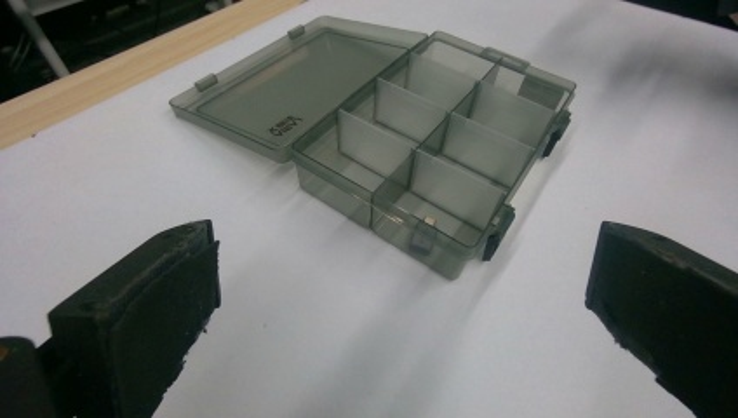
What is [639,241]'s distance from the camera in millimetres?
76

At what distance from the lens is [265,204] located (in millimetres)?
267

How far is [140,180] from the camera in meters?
0.275

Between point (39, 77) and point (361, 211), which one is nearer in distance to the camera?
point (361, 211)

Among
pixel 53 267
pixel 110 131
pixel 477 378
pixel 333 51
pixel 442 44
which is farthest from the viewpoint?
pixel 333 51

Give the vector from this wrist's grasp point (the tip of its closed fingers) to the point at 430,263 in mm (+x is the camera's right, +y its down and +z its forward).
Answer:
(29, 27, 125)

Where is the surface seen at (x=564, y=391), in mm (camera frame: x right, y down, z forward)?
(104, 97, 200)

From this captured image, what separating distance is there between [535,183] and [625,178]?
0.254ft

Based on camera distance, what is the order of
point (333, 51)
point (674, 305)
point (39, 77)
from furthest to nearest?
1. point (39, 77)
2. point (333, 51)
3. point (674, 305)

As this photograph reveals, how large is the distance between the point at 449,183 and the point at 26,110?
0.357m

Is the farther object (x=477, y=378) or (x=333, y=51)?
(x=333, y=51)

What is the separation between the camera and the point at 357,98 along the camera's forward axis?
0.287 m

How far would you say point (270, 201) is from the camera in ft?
0.882

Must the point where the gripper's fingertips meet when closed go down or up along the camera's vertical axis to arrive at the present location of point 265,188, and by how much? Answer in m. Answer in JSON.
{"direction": "up", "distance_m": 0.022}

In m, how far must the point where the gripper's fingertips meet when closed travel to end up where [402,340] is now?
0.119

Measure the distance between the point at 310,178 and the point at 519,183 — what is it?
13.5cm

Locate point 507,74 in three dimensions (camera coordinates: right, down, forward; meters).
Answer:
(0.120, -0.117, 0.327)

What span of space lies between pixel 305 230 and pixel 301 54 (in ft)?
0.679

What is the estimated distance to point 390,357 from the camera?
0.677 feet

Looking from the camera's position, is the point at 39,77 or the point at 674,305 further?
the point at 39,77

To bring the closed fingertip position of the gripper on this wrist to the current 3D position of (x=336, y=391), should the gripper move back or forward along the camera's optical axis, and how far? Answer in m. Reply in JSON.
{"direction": "forward", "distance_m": 0.081}

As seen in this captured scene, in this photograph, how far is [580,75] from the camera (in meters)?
0.389

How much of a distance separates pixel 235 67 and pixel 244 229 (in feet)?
0.595

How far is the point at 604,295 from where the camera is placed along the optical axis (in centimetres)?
8.4

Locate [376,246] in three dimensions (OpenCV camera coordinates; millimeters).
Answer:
(5, 24, 250)

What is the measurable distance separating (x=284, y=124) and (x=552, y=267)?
0.217m

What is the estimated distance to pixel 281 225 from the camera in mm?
256
